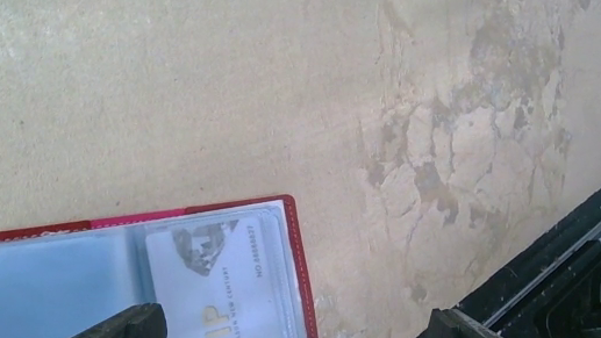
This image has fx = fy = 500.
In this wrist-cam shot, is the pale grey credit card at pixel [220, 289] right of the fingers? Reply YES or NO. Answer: NO
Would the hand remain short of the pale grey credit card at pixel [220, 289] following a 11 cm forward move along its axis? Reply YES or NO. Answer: NO
